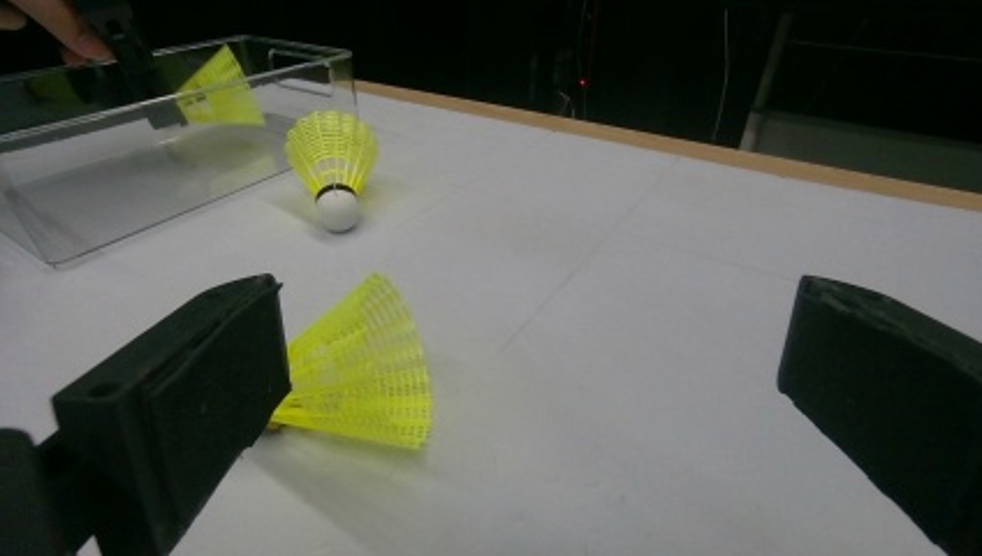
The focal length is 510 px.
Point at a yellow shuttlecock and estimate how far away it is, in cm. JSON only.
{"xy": [360, 399], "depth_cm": 18.3}
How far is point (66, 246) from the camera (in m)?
0.29
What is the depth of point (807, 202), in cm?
34.9
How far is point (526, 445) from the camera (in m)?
0.19
